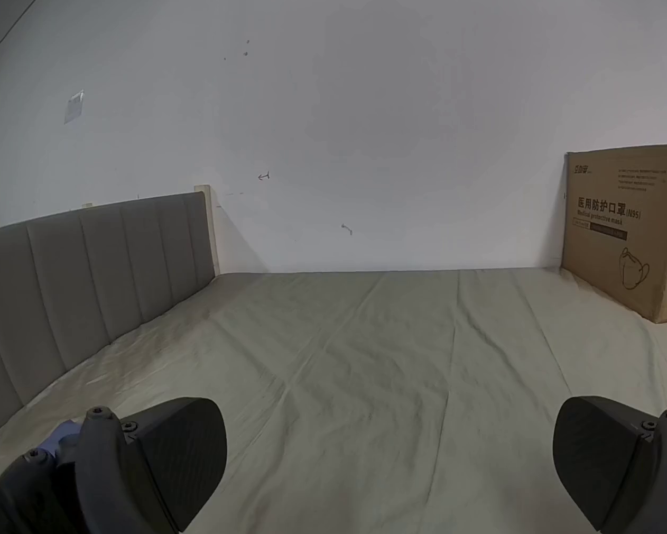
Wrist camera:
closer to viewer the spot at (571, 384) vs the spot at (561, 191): spot at (571, 384)
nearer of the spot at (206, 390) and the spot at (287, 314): spot at (206, 390)
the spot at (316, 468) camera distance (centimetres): 33.6
